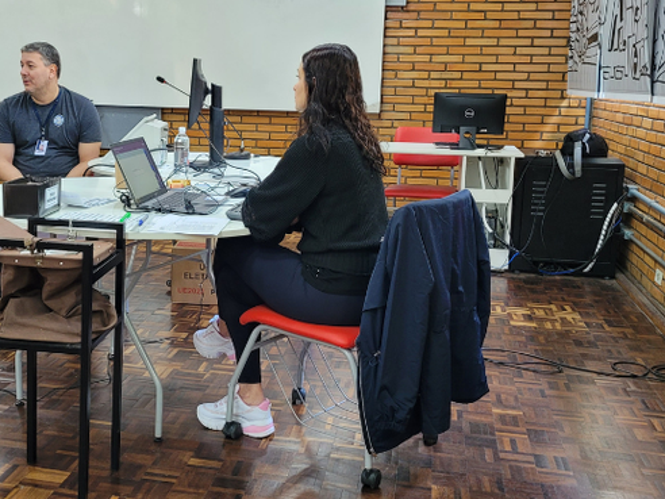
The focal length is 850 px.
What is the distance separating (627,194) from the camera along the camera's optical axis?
16.5 ft

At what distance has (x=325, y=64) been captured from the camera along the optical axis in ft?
8.01

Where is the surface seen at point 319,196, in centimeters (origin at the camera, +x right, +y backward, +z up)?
(-4, -246, 15)

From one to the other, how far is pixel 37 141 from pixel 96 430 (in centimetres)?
169

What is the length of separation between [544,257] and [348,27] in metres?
2.48

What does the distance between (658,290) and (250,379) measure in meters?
2.51

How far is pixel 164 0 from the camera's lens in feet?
21.7

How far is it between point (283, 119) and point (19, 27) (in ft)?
7.48

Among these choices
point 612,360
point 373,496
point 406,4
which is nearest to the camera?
point 373,496

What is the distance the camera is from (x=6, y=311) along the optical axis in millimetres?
2090

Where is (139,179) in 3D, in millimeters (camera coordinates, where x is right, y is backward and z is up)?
(-663, -2897, 242)

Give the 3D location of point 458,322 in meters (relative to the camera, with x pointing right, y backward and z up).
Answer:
(0.35, -2.38, -0.20)

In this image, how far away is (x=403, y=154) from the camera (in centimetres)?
576

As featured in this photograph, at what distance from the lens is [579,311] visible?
4.43 meters

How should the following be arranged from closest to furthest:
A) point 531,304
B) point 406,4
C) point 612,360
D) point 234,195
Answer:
1. point 234,195
2. point 612,360
3. point 531,304
4. point 406,4

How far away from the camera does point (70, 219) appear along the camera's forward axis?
2.42m

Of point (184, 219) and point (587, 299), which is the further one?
point (587, 299)

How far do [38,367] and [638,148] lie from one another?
347cm

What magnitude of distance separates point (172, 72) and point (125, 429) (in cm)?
450

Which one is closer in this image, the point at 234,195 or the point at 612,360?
the point at 234,195

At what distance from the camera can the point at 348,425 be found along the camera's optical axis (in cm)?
285

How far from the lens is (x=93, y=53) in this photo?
22.1 feet

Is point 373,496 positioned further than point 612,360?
No
